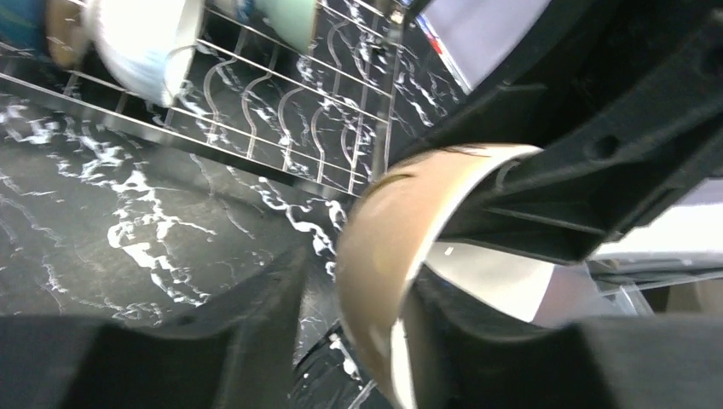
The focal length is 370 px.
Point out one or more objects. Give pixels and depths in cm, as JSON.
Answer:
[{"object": "racked bowl", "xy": [145, 43], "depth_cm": 25.8}, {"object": "tan bowl", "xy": [375, 256], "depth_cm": 12.0}]

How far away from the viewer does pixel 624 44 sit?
0.445ft

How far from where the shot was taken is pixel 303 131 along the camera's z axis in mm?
451

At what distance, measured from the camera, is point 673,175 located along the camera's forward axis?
0.119 meters

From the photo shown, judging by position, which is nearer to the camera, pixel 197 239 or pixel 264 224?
pixel 197 239

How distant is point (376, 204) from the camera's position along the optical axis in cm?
13.2

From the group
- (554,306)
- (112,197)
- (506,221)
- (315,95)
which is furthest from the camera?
(554,306)

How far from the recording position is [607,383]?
30 mm

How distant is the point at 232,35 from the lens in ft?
1.415

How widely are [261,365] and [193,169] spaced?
0.350m

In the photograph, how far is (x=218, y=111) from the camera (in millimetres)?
405

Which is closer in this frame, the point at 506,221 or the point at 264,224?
the point at 506,221

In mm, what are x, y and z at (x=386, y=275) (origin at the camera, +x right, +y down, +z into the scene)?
(10, 21, 114)

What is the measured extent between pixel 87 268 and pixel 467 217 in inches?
12.81

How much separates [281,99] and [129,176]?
0.190 metres

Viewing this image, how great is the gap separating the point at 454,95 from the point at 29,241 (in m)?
0.569

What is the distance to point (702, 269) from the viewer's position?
549 millimetres

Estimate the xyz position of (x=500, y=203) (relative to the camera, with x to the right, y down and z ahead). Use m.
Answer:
(0.058, -0.002, 0.145)
